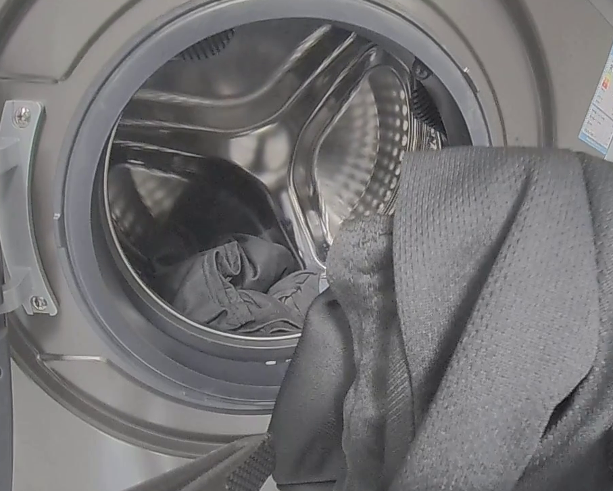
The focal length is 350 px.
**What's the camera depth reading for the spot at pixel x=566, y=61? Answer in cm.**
Its depth is about 21.6 cm.

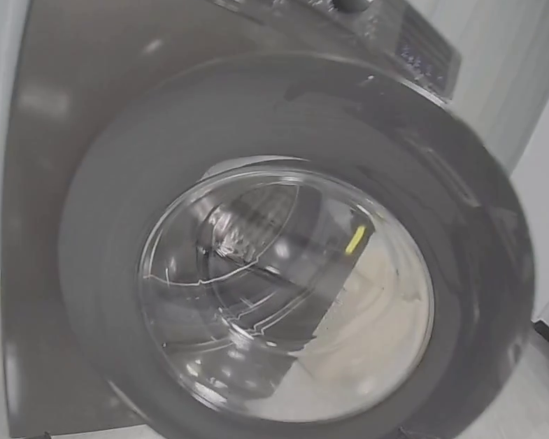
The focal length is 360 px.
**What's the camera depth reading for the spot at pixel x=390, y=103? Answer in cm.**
Its depth is about 25.4 cm.

